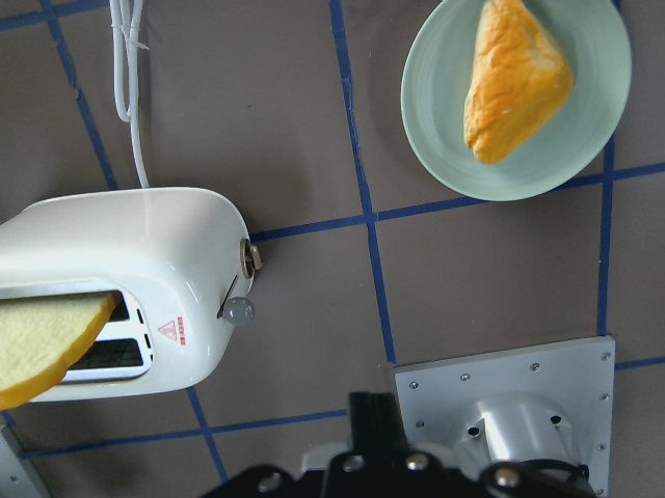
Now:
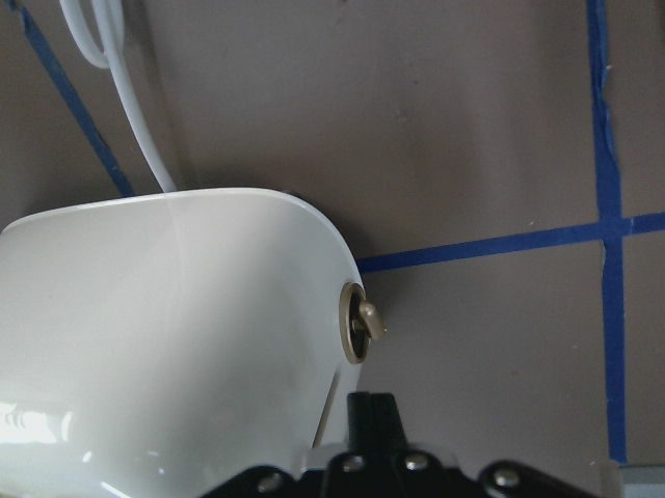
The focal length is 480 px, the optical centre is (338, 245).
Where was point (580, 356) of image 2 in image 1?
[364, 291]
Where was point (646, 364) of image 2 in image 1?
[395, 294]
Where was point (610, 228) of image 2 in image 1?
[368, 218]
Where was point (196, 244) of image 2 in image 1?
[171, 206]
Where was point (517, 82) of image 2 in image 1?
[323, 147]
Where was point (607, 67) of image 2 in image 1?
[358, 144]
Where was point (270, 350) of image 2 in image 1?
[211, 247]
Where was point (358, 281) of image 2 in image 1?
[248, 238]
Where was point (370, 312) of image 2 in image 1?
[255, 250]
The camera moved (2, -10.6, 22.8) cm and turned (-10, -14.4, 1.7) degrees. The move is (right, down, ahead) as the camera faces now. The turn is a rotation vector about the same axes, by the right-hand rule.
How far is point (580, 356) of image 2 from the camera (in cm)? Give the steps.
Match in image 1: (364, 291)
Lens distortion: small
Corrected for the turn = (364, 291) rotated by (10, 14.4, -1.7) degrees = (490, 204)
Shift in y = 204 - 356 = -152 px
Pixels from centre = 204 - 245 = -41 px
Depth = (focal length * move down - pixels from centre * move ahead) / shift = (480 * (-10.6) - (-41) * 22.8) / (-152) = (-5088 - (-934.8)) / (-152) = -4153.2 / (-152) = 27.3 cm
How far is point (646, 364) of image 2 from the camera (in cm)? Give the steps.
Match in image 1: (395, 294)
Lens distortion: small
Corrected for the turn = (395, 294) rotated by (10, 14.4, -1.7) degrees = (524, 206)
Shift in y = 206 - 364 = -158 px
Pixels from centre = 206 - 245 = -39 px
Depth = (focal length * move down - pixels from centre * move ahead) / shift = (480 * (-10.6) - (-39) * 22.8) / (-158) = (-5088 - (-889.2)) / (-158) = -4198.8 / (-158) = 26.6 cm
